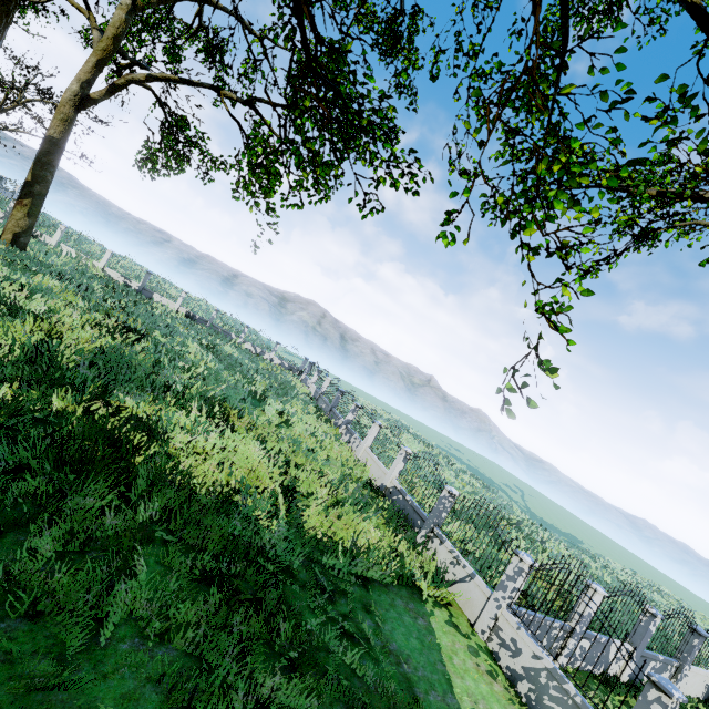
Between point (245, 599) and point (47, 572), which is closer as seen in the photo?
point (47, 572)

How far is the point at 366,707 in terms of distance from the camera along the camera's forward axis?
5270 millimetres

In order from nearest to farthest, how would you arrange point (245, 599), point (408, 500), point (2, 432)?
point (245, 599) < point (2, 432) < point (408, 500)

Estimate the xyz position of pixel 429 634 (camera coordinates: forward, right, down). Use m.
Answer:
(7.78, 1.64, 6.14)

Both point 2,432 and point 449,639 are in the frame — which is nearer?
point 2,432

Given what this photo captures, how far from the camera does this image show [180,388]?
13703 mm

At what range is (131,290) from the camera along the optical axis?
28469mm

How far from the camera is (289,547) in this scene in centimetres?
798

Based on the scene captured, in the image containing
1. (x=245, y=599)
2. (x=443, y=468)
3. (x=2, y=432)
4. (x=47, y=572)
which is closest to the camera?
(x=47, y=572)

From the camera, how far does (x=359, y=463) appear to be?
1755 cm

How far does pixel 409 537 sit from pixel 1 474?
10.3 metres

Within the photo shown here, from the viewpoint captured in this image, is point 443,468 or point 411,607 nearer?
point 411,607

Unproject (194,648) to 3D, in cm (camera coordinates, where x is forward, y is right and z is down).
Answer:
(471, -213, 391)

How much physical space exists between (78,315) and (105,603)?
44.6ft

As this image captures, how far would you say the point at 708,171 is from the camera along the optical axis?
34.0ft

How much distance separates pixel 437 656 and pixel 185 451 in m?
7.13

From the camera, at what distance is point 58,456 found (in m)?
6.58

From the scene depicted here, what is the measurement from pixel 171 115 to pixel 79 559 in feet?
95.0

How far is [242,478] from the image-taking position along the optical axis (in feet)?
29.1

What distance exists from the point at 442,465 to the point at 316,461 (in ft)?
63.7

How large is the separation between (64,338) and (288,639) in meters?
11.4

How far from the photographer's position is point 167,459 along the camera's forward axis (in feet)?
27.7

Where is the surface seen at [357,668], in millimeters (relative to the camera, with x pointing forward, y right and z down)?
(5852, 46, 5184)
